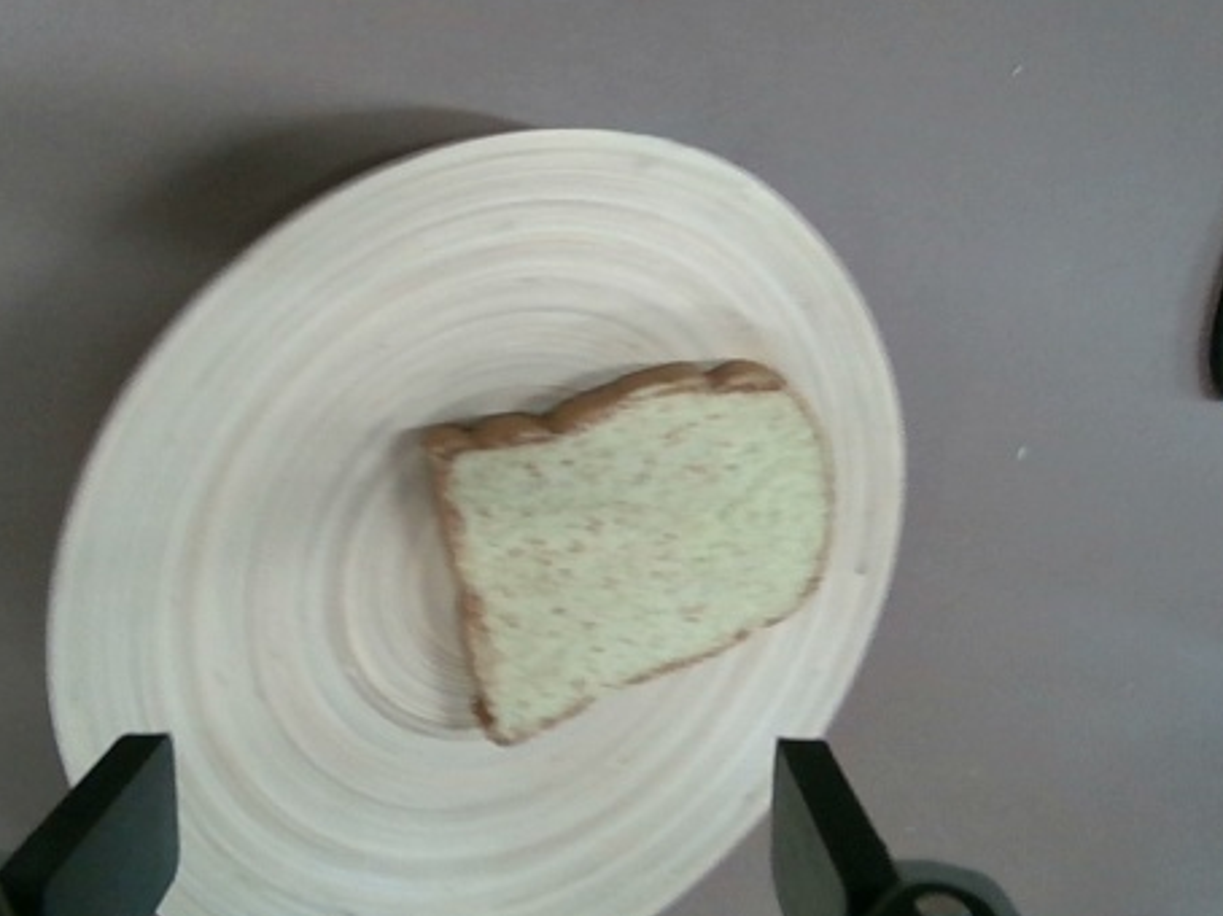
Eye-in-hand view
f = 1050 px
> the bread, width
About 143 mm.
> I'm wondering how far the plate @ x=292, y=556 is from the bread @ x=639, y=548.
About 119 mm.
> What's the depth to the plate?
About 329 mm.
